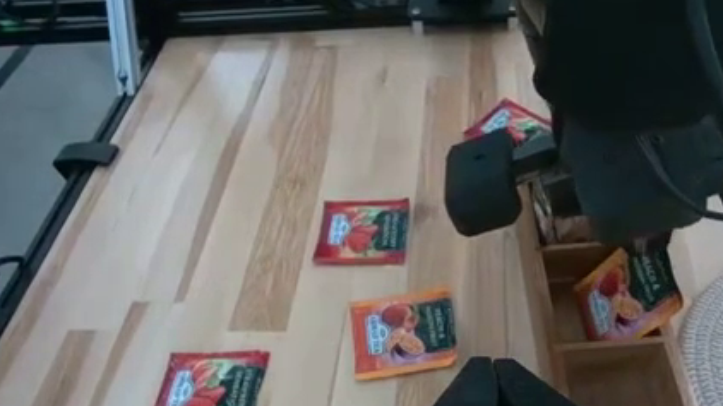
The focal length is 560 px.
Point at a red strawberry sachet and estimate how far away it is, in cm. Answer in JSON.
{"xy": [206, 403], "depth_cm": 38.2}
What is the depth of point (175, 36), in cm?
66.6
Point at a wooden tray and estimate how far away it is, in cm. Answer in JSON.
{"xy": [621, 379], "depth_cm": 36.6}
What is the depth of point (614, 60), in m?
0.155
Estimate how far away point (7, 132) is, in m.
2.004
